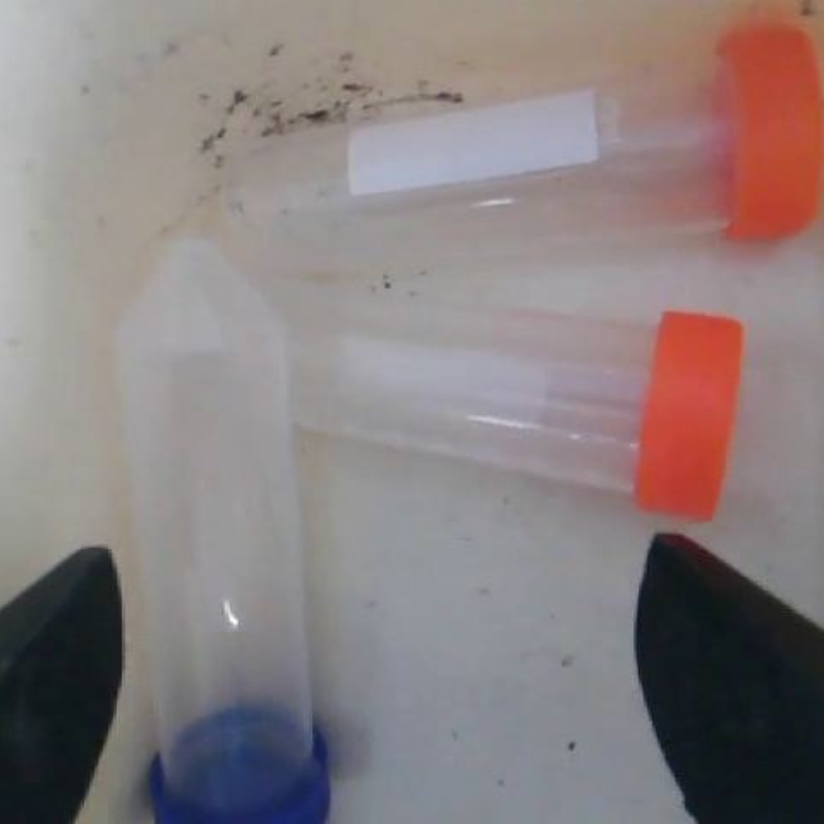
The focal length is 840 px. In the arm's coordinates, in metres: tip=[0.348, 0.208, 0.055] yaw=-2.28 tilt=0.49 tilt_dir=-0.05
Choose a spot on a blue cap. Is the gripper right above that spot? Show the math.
Blue cap: at (242, 790)
Where the gripper would land: (458, 538)
Offset right in the image: about -0.036 m
Offset up in the image: about -0.047 m
Image right, in the arm's axes = (cos(yaw), sin(yaw)) = (cos(-2.28), sin(-2.28)) = (-0.651, -0.759)
Image up, in the arm's axes = (-sin(yaw), cos(yaw)) = (0.759, -0.651)
Move = offset right * image right + offset up * image up = -0.036 * (-0.651, -0.759) + (-0.047) * (0.759, -0.651) = (-0.012, 0.058) m
Target = tip + move = (0.348, 0.208) + (-0.012, 0.058) = (0.336, 0.266) m
Length of the move = sqrt((-0.012)^2 + 0.058^2) = 0.059 m
Lined up (within 0.02 m)? 0.059 >= 0.02, so no
